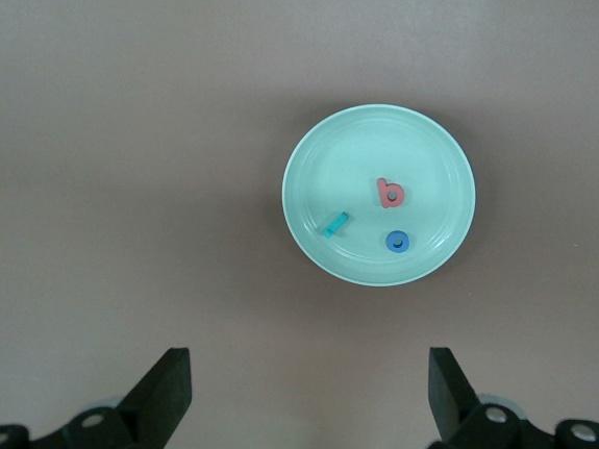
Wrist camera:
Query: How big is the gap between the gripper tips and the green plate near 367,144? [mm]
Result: 285 mm.
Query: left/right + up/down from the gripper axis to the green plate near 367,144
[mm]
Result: 41 mm right, then 101 mm up.
